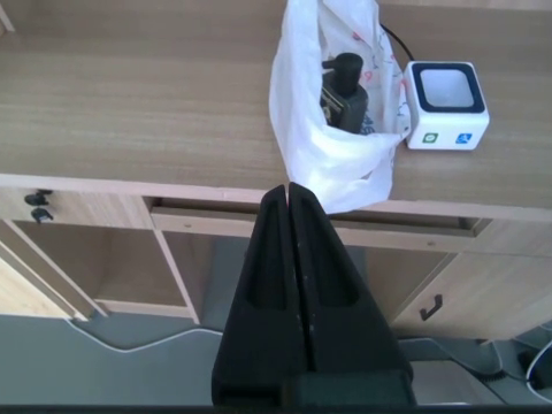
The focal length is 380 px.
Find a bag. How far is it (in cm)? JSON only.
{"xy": [337, 160], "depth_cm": 39.0}
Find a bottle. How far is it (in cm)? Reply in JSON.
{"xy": [343, 92], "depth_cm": 43.9}
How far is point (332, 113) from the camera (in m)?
0.46
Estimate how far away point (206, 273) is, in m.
1.11
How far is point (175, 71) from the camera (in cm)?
62.3
